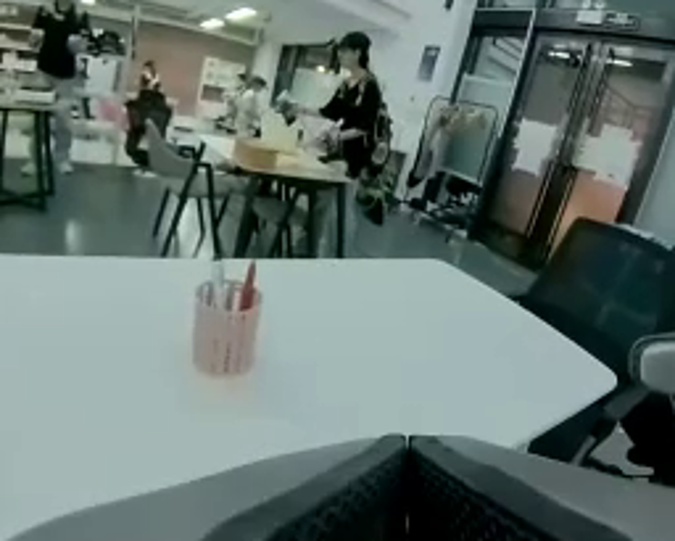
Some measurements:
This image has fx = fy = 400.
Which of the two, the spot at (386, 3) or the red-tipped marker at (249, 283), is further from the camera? spot at (386, 3)
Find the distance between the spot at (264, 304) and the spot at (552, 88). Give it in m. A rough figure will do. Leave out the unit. 4.09
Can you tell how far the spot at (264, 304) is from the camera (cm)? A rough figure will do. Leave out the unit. 70
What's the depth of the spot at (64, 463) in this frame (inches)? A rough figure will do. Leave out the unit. 13
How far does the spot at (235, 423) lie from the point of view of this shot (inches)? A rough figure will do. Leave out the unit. 17
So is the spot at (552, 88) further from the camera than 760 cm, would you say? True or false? false
